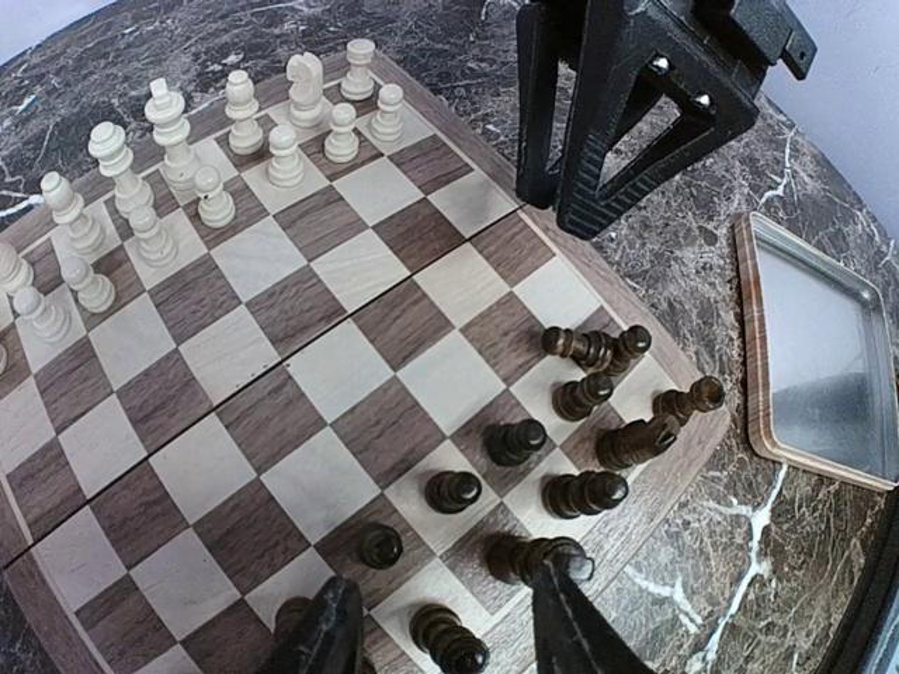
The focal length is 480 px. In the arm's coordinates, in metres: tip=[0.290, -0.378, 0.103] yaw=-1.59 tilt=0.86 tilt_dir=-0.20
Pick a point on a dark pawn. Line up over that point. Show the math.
Dark pawn: at (451, 492)
Going straight down, the gripper lands at: (409, 575)
Gap right in the image ≈ 0.009 m
Gap up in the image ≈ 0.026 m
Image right, in the arm's axes = (cos(yaw), sin(yaw)) = (cos(-1.59), sin(-1.59)) = (-0.019, -1.000)
Image up, in the arm's axes = (-sin(yaw), cos(yaw)) = (1.000, -0.019)
Move = gap right * image right + gap up * image up = 0.009 * (-0.019, -1.000) + 0.026 * (1.000, -0.019) = (0.026, -0.009) m
Goal = tip + move = (0.290, -0.378) + (0.026, -0.009) = (0.316, -0.387) m
Length of the move = sqrt(0.026^2 + (-0.009)^2) = 0.028 m
Lined up before the move (within 0.02 m)? 0.028 >= 0.02, so no
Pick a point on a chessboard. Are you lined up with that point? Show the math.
Chessboard: at (270, 392)
Going straight down, the gripper lands at: (409, 575)
Gap right in the image ≈ -0.050 m
Gap up in the image ≈ 0.062 m
Image right, in the arm's axes = (cos(yaw), sin(yaw)) = (cos(-1.59), sin(-1.59)) = (-0.019, -1.000)
Image up, in the arm's axes = (-sin(yaw), cos(yaw)) = (1.000, -0.019)
Move = gap right * image right + gap up * image up = -0.050 * (-0.019, -1.000) + 0.062 * (1.000, -0.019) = (0.063, 0.049) m
Goal = tip + move = (0.290, -0.378) + (0.063, 0.049) = (0.353, -0.329) m
Length of the move = sqrt(0.063^2 + 0.049^2) = 0.080 m
Lined up (within 0.02 m)? 0.080 >= 0.02, so no
